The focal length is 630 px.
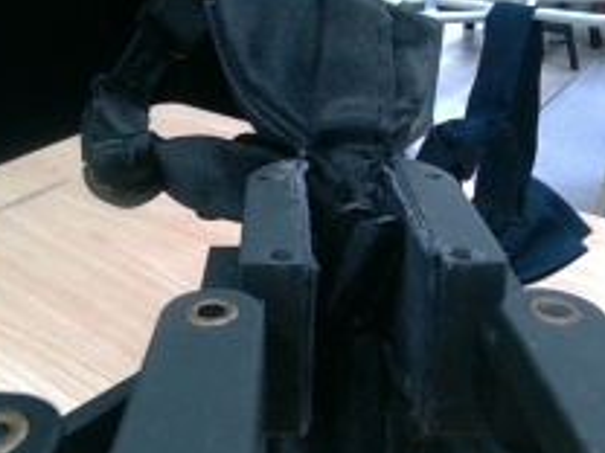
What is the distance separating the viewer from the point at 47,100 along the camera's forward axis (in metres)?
1.284

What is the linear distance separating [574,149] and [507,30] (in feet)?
7.174

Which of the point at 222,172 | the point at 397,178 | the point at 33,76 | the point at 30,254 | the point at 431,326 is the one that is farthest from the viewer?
the point at 33,76

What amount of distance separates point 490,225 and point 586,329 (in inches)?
7.31

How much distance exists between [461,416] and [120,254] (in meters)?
0.395

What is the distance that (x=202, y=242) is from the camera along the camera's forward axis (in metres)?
0.459

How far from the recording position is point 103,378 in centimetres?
34.2

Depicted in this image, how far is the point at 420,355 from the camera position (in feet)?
0.262

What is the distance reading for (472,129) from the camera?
0.207 m

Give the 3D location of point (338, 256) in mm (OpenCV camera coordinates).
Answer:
(5, 4, 92)

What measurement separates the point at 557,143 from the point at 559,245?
2.154 metres

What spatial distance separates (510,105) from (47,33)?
122.4 centimetres

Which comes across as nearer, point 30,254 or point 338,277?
point 338,277

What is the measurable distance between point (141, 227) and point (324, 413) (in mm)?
407

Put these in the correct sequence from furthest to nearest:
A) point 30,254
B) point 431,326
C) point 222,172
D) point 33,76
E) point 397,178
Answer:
point 33,76
point 30,254
point 222,172
point 397,178
point 431,326

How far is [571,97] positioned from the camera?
8.759 feet

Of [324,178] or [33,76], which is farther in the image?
[33,76]

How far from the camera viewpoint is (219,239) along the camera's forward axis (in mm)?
465

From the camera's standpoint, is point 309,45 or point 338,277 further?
point 309,45

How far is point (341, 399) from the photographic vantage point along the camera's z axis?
0.296 ft

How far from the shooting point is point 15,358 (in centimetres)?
35.4

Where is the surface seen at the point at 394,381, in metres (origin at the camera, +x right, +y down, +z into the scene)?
(0.013, 0.021, 0.089)

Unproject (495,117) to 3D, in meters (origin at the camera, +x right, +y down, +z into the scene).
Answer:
(0.064, -0.036, 0.208)
